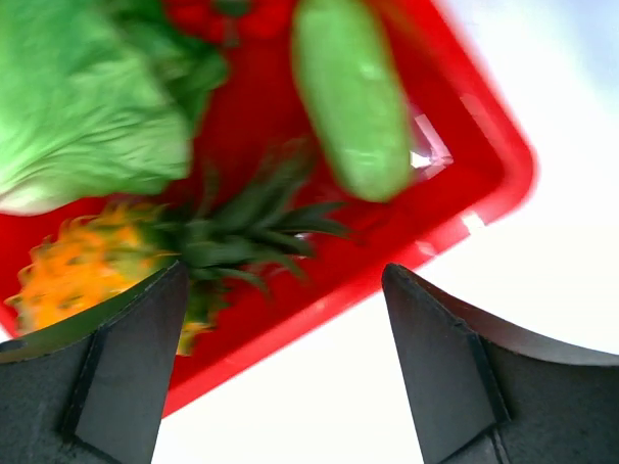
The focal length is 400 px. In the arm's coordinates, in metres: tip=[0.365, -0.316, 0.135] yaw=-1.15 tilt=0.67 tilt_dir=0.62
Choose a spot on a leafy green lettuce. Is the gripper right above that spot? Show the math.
Leafy green lettuce: at (89, 91)
Where the gripper would land: (308, 234)
Gap right in the image ≈ -0.095 m
Gap up in the image ≈ 0.069 m
Image right, in the arm's axes = (cos(yaw), sin(yaw)) = (cos(-1.15), sin(-1.15)) = (0.408, -0.913)
Image up, in the arm's axes = (-sin(yaw), cos(yaw)) = (0.913, 0.408)
Move = gap right · image right + gap up · image up = -0.095 · (0.408, -0.913) + 0.069 · (0.913, 0.408) = (0.024, 0.115) m
New position = tip + move = (0.365, -0.316) + (0.024, 0.115) = (0.389, -0.201) m
Length of the move = √(0.024² + 0.115²) = 0.117 m
Lined up (within 0.02 m)? 0.117 ≥ 0.02, so no
